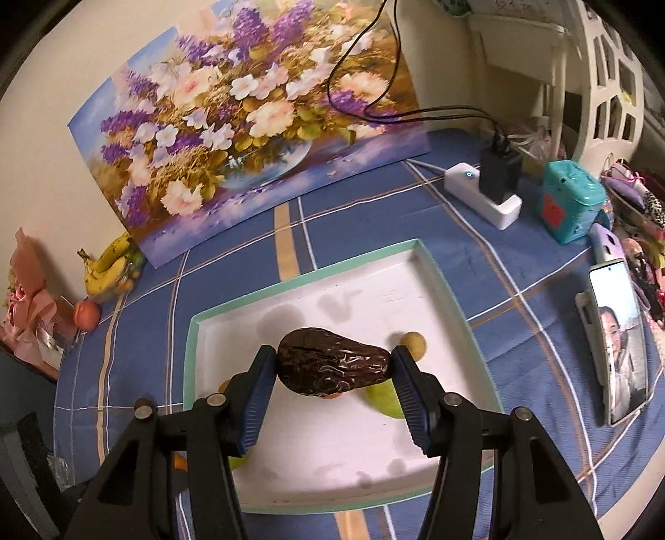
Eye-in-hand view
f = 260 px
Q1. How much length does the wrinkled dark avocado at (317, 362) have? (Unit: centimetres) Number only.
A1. 5.1

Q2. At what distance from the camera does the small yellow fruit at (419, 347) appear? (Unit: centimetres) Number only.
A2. 20.3

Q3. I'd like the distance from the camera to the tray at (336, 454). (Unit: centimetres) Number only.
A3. 18.9

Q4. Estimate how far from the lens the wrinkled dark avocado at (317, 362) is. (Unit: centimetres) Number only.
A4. 10.7

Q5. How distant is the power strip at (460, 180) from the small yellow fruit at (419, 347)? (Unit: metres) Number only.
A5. 0.239

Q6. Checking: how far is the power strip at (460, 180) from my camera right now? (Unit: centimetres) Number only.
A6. 29.5

